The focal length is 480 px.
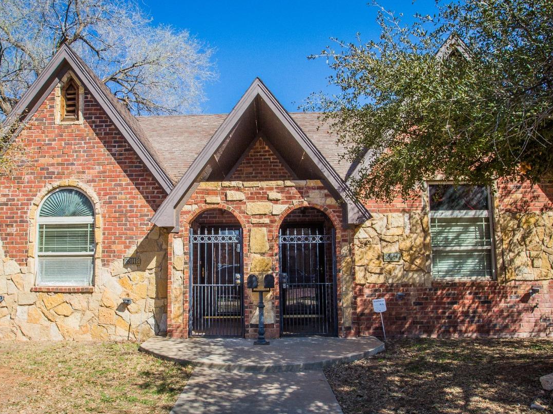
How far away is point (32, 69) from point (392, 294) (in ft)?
59.2

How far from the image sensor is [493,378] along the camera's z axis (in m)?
6.73

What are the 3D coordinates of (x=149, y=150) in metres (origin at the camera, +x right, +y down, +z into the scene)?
(-2.65, -1.19, 9.84)

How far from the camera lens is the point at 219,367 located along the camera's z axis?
7566 mm

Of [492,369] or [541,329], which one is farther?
[541,329]

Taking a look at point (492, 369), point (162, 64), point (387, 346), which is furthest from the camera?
point (162, 64)

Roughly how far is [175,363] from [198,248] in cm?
297

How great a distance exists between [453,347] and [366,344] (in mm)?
1565

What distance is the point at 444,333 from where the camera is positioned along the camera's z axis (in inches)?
385

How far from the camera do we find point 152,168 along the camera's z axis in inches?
380

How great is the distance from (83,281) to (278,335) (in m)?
4.21

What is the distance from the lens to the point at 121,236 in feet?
32.1

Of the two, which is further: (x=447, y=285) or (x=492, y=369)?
(x=447, y=285)

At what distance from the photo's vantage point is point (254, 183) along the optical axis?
9728 millimetres

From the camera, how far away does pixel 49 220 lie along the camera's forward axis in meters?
9.97

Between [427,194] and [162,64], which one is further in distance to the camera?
[162,64]

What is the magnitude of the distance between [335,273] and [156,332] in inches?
151

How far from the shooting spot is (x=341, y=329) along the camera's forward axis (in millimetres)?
9466

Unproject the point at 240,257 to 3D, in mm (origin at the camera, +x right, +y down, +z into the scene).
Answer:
(-747, 1048, 9819)

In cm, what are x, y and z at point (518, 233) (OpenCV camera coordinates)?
(495, 55, 1003)

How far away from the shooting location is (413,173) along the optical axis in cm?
683

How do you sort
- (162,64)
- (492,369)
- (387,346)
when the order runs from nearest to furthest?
(492,369) < (387,346) < (162,64)

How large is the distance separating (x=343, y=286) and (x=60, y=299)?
5.81 meters
